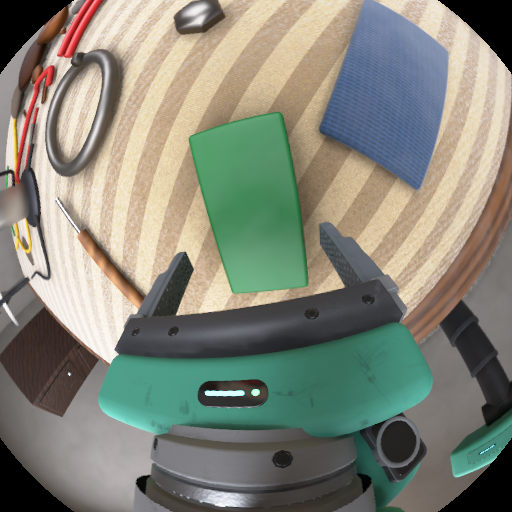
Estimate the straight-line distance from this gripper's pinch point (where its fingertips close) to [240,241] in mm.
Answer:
11

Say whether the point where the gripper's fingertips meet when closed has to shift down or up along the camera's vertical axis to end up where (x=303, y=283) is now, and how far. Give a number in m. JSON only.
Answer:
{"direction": "down", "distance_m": 0.032}

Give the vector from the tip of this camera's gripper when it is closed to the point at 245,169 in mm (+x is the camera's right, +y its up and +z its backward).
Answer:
(-5, 56, 24)

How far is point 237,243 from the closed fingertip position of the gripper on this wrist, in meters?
0.013

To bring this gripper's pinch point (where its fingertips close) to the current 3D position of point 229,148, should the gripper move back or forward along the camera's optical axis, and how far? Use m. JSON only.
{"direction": "back", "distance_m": 0.030}

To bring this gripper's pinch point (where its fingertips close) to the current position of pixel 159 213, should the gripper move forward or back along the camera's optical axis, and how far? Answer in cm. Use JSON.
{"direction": "forward", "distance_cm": 3.8}

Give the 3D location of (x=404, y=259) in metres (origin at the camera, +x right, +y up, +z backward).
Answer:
(0.175, -0.004, -0.176)

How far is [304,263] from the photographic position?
15.7cm

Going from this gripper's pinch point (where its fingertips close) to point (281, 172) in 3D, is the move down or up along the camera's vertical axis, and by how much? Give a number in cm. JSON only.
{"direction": "up", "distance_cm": 5.3}

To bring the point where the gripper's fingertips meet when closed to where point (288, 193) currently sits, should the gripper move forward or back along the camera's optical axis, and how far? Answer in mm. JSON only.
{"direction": "back", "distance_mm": 20}

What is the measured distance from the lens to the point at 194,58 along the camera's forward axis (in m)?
0.107

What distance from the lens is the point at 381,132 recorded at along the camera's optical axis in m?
0.114

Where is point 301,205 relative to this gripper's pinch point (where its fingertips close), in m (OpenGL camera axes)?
(0.045, 0.040, -0.016)

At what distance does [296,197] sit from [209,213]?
2.74 inches

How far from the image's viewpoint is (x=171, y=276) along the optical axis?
0.123 meters

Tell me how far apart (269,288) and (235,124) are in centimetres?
14.1

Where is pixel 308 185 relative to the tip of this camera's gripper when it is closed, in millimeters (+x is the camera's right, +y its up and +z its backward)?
(51, 57, -7)

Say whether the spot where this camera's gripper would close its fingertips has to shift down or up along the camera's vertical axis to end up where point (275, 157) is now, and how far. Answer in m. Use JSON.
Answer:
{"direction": "up", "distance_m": 0.063}

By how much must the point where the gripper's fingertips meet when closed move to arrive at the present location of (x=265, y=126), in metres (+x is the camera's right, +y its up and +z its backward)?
(0.010, 0.084, 0.041)

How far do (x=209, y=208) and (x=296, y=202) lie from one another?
0.224 ft
